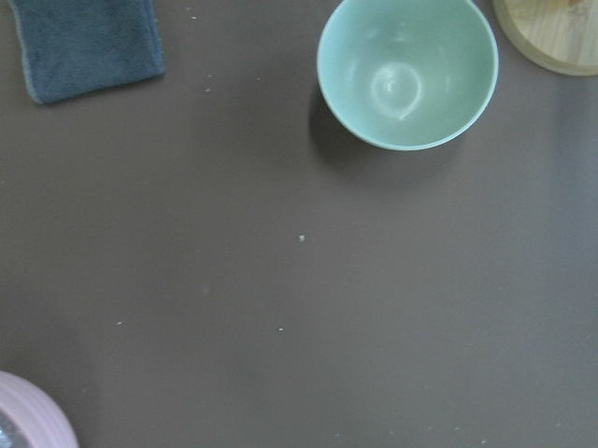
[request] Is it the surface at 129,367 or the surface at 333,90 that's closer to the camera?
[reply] surface at 333,90
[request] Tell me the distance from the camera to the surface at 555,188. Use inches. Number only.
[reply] 14.6
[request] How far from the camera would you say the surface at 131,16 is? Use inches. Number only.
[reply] 15.0
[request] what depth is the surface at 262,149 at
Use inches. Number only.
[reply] 15.1
